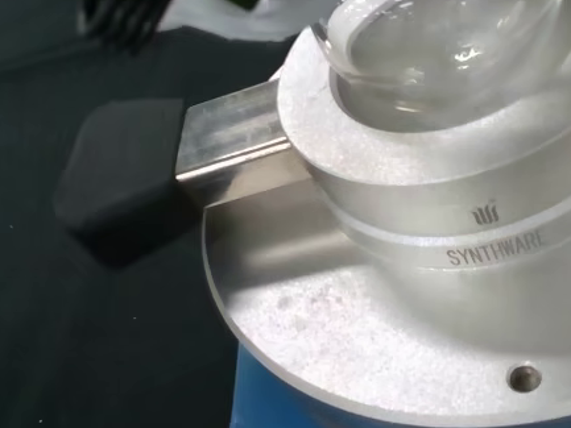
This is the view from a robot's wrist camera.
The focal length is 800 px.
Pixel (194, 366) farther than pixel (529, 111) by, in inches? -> around 6.2 in
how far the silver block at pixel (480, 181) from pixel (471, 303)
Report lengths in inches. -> around 1.1 in
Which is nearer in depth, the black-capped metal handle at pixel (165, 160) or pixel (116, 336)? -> the black-capped metal handle at pixel (165, 160)
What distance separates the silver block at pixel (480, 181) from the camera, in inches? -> around 5.7 in
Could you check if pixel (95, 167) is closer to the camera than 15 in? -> yes
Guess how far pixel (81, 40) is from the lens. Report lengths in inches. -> around 19.9 in
